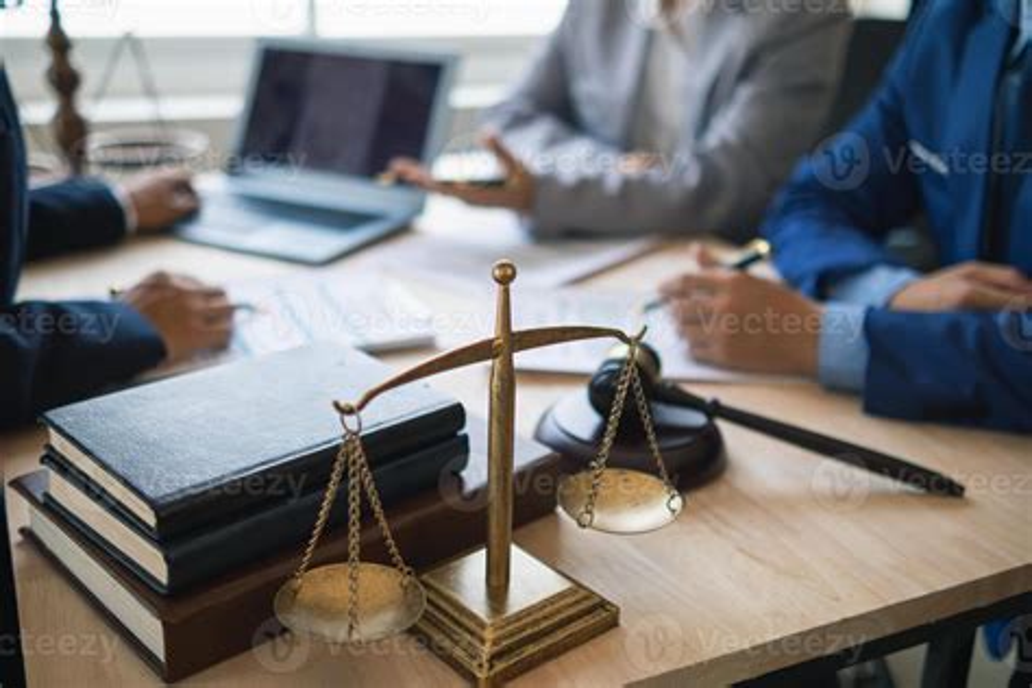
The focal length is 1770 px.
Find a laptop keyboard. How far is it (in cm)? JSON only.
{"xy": [271, 214], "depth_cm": 230.0}
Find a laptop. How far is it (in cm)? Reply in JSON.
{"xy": [325, 151], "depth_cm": 233.2}
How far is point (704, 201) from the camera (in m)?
2.330
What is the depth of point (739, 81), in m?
2.422
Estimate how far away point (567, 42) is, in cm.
282.3
